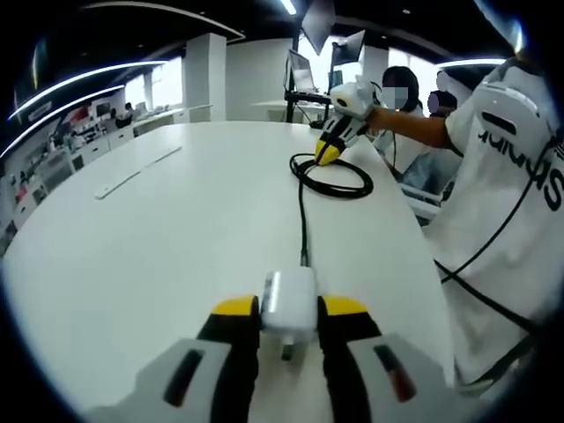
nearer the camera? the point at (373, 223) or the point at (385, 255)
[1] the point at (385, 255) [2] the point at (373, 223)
[1] the point at (385, 255)
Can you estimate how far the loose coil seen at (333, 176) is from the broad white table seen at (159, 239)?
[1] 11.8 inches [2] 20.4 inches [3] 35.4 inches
[1] 11.8 inches
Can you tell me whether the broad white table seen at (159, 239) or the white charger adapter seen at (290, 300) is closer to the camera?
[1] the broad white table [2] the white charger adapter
[2] the white charger adapter
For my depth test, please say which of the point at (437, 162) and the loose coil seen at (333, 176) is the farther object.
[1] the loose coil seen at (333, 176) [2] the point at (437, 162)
[2] the point at (437, 162)
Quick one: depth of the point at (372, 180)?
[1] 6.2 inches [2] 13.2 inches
[2] 13.2 inches
